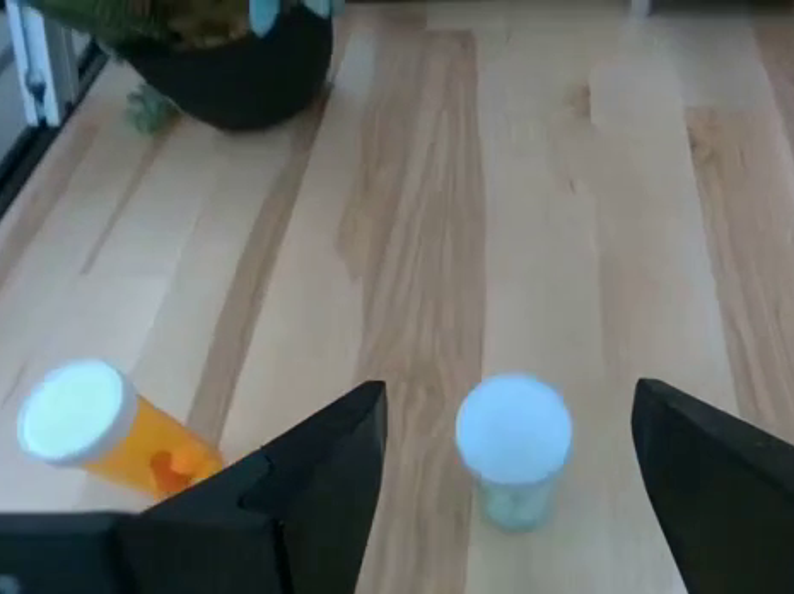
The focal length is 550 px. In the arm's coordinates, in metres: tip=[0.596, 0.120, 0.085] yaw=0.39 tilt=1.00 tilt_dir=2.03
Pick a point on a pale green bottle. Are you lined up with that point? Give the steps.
Pale green bottle: pixel (513, 448)
Where the gripper would land if lowered straight down: (517, 437)
Offset right in the picture ≈ -0.001 m
Offset up in the picture ≈ -0.003 m
Picture right, in the arm's axes = (cos(yaw), sin(yaw)) = (cos(0.39), sin(0.39)) = (0.925, 0.380)
Picture up, in the arm's axes = (-sin(yaw), cos(yaw)) = (-0.380, 0.925)
Move = offset right · picture right + offset up · picture up = -0.001 · (0.925, 0.380) + (-0.003) · (-0.380, 0.925) = (0.000, -0.003) m
Goal = tip + move = (0.596, 0.120) + (0.000, -0.003) = (0.596, 0.117) m
Length of the move = √(0.000² + (-0.003)²) = 0.003 m
Lined up (within 0.02 m)? 0.003 < 0.02, so yes
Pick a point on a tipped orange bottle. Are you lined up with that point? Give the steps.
Tipped orange bottle: pixel (103, 432)
Where the gripper would land if lowered straight down: (517, 437)
Offset right in the picture ≈ -0.100 m
Offset up in the picture ≈ 0.004 m
Picture right, in the arm's axes = (cos(yaw), sin(yaw)) = (cos(0.39), sin(0.39)) = (0.925, 0.380)
Picture up, in the arm's axes = (-sin(yaw), cos(yaw)) = (-0.380, 0.925)
Move = offset right · picture right + offset up · picture up = -0.100 · (0.925, 0.380) + 0.004 · (-0.380, 0.925) = (-0.094, -0.034) m
Goal = tip + move = (0.596, 0.120) + (-0.094, -0.034) = (0.502, 0.086) m
Length of the move = √((-0.094)² + (-0.034)²) = 0.100 m
Lined up (within 0.02 m)? 0.100 ≥ 0.02, so no
